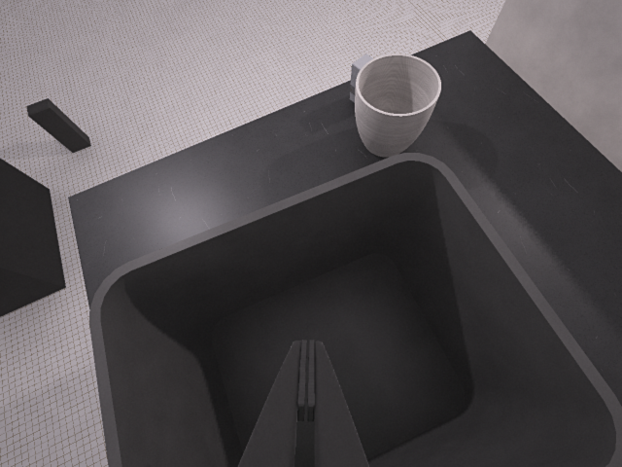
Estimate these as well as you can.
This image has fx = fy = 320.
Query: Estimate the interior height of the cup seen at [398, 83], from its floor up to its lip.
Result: about 9.5 centimeters
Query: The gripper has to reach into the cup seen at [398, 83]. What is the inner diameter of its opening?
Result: about 9.0 centimeters
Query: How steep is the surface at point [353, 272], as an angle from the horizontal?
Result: about 0°
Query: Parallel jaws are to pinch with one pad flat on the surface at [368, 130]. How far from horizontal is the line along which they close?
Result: about 6°
